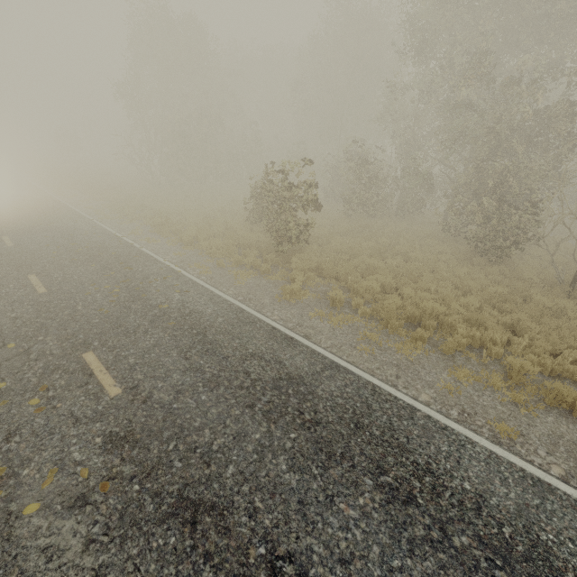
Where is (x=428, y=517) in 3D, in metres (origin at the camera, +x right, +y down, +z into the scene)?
(1.71, 2.79, 3.53)

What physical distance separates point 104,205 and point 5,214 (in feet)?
16.9

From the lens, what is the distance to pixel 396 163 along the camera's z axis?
74.0ft

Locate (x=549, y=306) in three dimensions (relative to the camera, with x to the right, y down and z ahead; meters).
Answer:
(8.02, 0.57, 8.87)

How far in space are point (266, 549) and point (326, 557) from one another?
0.65 meters

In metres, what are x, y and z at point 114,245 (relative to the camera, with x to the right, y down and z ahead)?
(-6.99, -1.73, 11.62)

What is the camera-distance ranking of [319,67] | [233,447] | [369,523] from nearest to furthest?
[369,523] < [233,447] < [319,67]

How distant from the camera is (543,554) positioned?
3.28m

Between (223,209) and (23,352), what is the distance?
14.3 m

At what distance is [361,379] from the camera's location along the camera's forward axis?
571 cm

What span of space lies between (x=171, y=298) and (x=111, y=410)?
383cm

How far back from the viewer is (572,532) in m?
3.52

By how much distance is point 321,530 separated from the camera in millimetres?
3307

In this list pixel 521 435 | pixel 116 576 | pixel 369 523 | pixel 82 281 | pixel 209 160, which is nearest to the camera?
pixel 116 576

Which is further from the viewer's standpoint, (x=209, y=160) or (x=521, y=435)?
(x=209, y=160)

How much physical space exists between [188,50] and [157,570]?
32.3 m

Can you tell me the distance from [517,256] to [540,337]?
27.6 feet

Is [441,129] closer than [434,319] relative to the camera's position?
No

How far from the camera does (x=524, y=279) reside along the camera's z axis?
36.3 ft

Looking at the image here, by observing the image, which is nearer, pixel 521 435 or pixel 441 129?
pixel 521 435

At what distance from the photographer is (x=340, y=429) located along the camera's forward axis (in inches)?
180

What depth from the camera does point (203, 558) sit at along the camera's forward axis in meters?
3.01

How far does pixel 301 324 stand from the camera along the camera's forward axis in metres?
7.68
